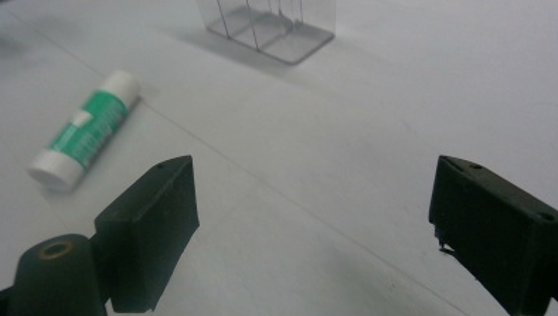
I'd like the distance from the camera to point (x=292, y=204).
17.2 centimeters
I'd like the distance from the camera to point (x=395, y=312).
13.1 centimeters
I'd like the distance from the camera to point (x=426, y=231).
15.1 centimeters
I'd like the distance from the camera to point (x=119, y=269).
6.6 centimeters
I'd like the distance from the camera to point (x=153, y=264).
7.1 centimeters
I'd like the distance from the camera to point (x=472, y=68).
22.2 centimeters
